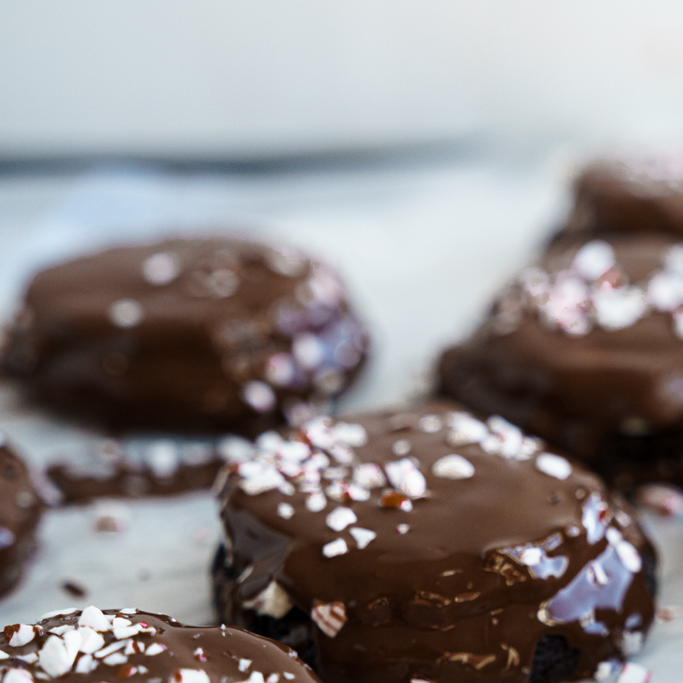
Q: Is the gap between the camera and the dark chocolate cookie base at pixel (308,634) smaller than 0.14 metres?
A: nope
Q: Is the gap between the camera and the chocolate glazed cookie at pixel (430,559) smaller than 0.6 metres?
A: yep
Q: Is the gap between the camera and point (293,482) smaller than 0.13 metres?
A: nope
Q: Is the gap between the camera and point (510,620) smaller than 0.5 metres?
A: yep
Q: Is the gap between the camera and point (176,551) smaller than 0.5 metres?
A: yep
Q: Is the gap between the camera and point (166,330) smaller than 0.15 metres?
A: nope
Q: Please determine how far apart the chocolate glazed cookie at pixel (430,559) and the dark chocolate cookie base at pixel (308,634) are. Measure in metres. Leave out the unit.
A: 0.021
